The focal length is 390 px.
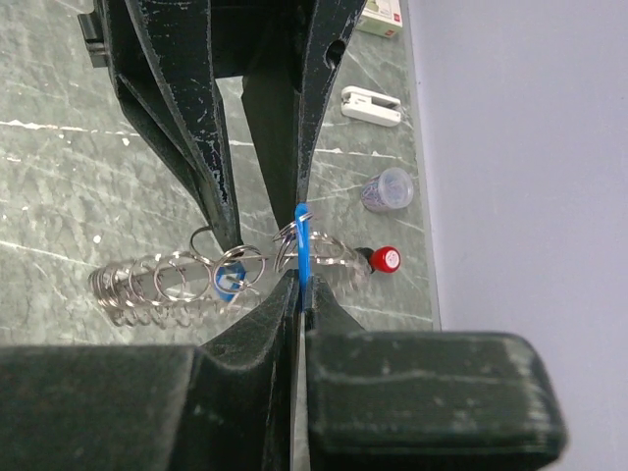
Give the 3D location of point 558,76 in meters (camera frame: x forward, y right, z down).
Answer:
(0.491, 0.306, -0.202)

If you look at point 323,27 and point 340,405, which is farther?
point 323,27

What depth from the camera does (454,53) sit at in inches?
24.83

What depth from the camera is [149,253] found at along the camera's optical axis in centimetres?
43.0

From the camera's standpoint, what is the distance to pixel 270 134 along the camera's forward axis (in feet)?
0.56

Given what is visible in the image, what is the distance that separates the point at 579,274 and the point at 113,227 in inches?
21.92

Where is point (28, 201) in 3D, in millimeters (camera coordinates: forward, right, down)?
(377, -289, -31)

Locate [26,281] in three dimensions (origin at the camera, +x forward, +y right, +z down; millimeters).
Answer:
(370, -286, 47)

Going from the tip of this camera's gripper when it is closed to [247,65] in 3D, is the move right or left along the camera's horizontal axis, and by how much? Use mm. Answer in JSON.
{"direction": "left", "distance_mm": 29}

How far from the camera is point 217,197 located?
140 millimetres

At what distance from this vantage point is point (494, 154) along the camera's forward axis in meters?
0.58

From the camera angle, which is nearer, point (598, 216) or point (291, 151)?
point (291, 151)

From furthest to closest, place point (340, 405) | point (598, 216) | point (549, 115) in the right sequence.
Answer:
point (549, 115)
point (598, 216)
point (340, 405)

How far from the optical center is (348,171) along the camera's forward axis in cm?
58.5

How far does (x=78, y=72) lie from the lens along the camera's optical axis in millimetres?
410

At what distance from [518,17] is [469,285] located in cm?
39.8

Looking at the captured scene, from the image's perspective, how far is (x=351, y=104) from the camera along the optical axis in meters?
0.57

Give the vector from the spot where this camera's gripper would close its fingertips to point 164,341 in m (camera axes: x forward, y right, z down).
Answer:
(0.279, -0.172, 0.105)

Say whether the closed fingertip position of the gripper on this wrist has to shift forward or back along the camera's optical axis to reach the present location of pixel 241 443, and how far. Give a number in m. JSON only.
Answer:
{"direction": "back", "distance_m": 0.099}

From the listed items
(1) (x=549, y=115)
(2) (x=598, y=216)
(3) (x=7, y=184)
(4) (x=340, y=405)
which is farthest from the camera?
(1) (x=549, y=115)

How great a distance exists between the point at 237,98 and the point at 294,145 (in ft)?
1.27

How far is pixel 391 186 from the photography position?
560 millimetres

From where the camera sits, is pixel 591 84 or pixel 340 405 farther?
pixel 591 84

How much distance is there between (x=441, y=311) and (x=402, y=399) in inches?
26.68

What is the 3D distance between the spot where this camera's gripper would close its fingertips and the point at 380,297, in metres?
0.46

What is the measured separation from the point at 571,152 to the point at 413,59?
332 millimetres

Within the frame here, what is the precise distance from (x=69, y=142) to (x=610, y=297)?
0.63 meters
